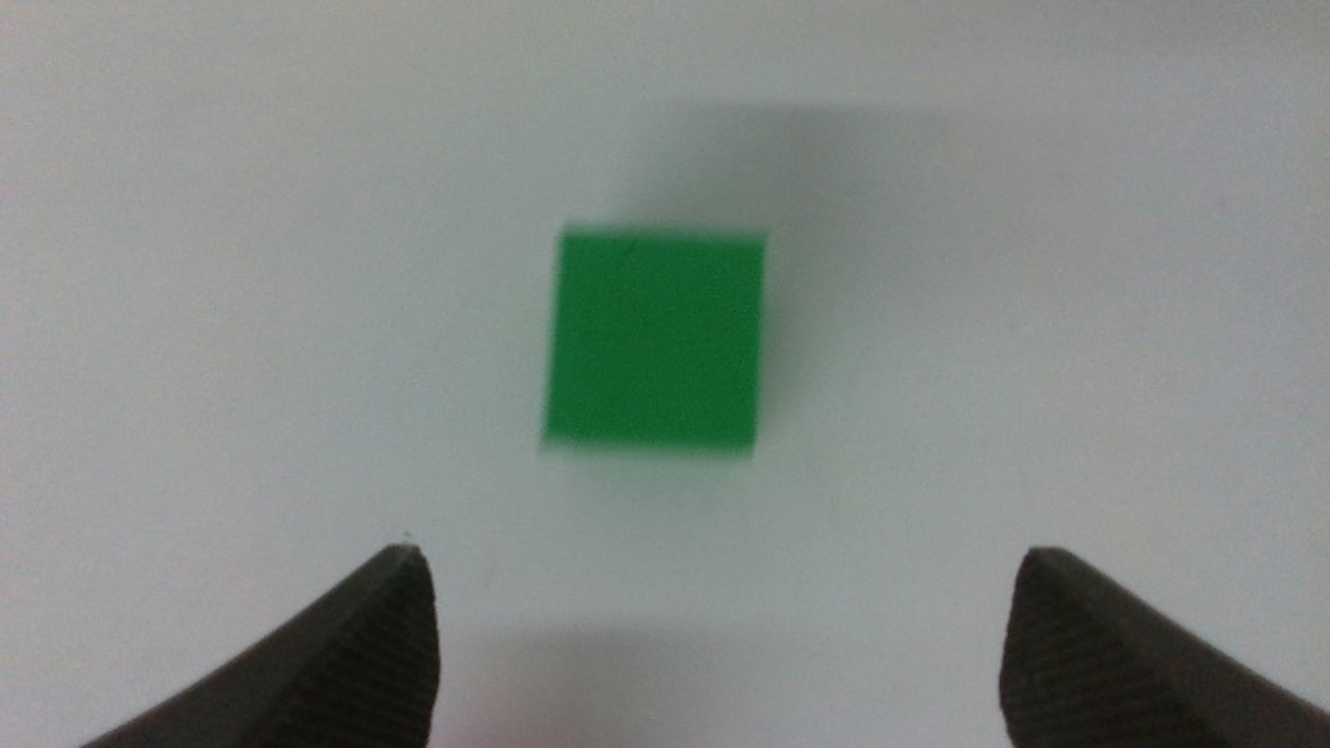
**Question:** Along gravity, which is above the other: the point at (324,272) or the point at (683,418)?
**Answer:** the point at (683,418)

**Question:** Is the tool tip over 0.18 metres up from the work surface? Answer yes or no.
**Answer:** no

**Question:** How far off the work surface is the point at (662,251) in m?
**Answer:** roughly 0.053 metres

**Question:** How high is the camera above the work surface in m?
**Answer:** roughly 0.262 metres

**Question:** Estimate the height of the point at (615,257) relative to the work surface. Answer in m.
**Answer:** roughly 0.052 metres

